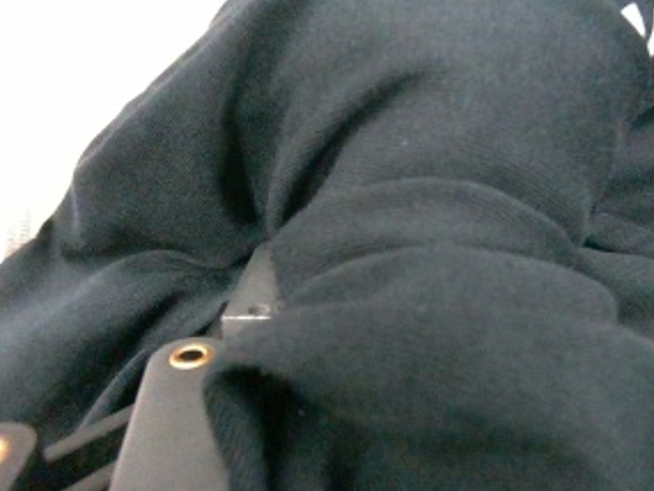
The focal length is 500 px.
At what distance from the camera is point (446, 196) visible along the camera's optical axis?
8.7cm

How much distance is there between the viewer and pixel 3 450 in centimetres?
6.6

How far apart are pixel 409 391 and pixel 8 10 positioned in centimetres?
28.3

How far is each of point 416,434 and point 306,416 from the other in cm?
1.6

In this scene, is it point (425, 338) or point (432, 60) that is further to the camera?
point (432, 60)

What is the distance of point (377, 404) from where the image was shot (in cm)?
6.5

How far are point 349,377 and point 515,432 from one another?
22 mm

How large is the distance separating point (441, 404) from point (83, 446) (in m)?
0.052

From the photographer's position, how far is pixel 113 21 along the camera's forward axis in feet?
0.825

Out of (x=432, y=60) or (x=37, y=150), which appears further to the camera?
(x=37, y=150)

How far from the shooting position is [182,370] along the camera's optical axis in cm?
8.0

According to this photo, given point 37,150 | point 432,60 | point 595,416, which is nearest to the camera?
point 595,416

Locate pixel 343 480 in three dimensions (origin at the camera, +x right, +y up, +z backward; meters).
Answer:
(0.002, -0.032, -0.069)

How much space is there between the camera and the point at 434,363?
6.3 centimetres

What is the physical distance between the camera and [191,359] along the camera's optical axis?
86 mm

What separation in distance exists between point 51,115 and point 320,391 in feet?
0.719

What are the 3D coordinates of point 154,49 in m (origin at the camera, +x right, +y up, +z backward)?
(-0.085, 0.098, -0.248)

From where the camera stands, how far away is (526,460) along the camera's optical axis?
0.060 m

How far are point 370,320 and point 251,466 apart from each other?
0.079 ft

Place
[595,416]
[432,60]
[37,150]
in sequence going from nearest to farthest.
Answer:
1. [595,416]
2. [432,60]
3. [37,150]

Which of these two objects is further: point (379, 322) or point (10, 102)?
point (10, 102)

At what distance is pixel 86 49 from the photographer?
0.244 metres

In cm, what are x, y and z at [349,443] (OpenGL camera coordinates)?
(0.3, -2.7, -6.8)
